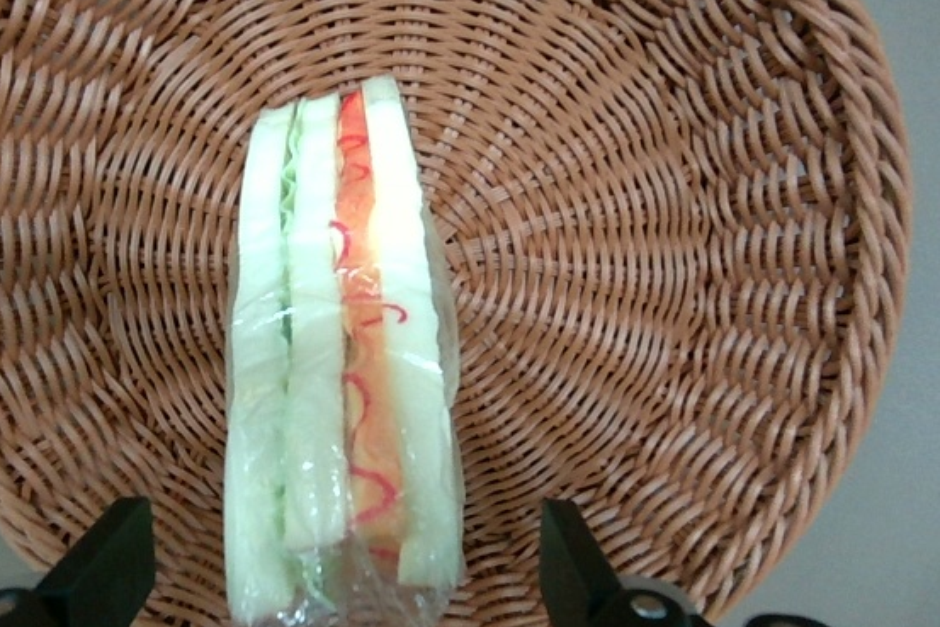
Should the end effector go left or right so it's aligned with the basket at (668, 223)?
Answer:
right
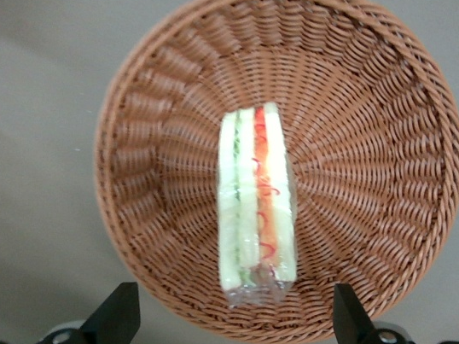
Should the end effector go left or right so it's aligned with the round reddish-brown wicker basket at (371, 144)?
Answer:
right
